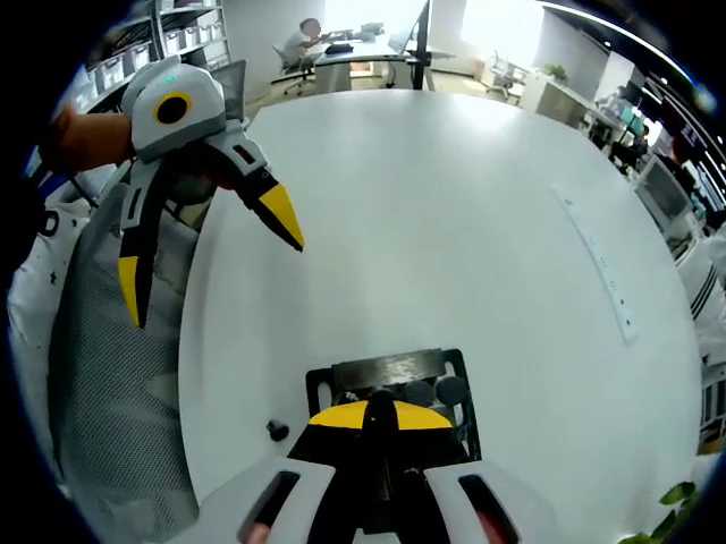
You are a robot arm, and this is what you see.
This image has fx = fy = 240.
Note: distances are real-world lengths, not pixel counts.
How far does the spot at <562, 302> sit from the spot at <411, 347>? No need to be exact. That's roughly 20 cm.
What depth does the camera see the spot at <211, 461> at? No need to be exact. Looks like 15 cm.
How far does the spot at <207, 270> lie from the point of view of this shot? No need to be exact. 24 cm or so.
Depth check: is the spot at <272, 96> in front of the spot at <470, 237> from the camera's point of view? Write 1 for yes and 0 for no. 0
